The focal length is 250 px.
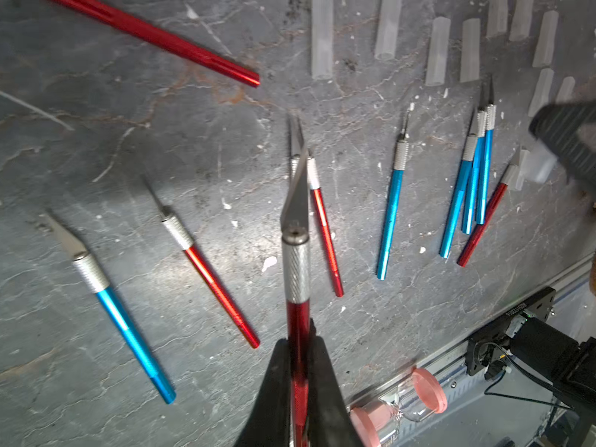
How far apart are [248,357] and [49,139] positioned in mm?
176

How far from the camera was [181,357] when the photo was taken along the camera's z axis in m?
0.18

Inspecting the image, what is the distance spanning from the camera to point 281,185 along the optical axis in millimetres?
165

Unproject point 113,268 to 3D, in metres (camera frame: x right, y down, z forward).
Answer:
(-0.102, 0.023, 0.141)

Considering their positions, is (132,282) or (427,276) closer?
(132,282)

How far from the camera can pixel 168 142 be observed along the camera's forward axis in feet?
0.43

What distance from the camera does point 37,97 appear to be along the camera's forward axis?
0.11 metres

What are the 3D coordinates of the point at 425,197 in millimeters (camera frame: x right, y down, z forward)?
(115, -22, 224)

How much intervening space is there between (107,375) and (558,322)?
69.3cm

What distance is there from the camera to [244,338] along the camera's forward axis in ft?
0.63

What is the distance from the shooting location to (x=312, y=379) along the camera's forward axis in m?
0.08

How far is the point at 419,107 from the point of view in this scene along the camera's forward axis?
0.19m

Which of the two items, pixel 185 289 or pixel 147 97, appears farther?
pixel 185 289

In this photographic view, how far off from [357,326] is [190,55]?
23.6 centimetres

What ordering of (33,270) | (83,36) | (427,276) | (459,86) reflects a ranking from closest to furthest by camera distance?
(83,36), (33,270), (459,86), (427,276)

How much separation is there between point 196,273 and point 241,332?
5.9 centimetres

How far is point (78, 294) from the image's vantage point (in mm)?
138

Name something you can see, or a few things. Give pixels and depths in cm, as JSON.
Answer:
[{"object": "black base plate", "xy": [520, 311], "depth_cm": 37.2}]
